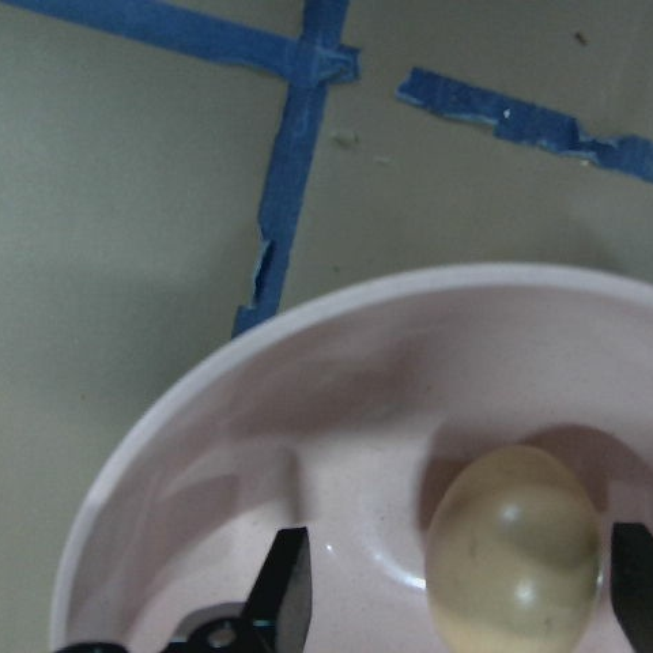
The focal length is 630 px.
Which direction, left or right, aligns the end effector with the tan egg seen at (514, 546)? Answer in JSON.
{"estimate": "right"}
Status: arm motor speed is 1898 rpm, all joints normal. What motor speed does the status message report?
The reported arm motor speed is 1898 rpm.
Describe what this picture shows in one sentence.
A gripper's two dark fingers reach into a pale pink bowl holding a tan, egg-shaped object, with strips of blue tape on the surface around it.
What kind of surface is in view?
A grayish surface with blue tape
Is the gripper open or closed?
Open
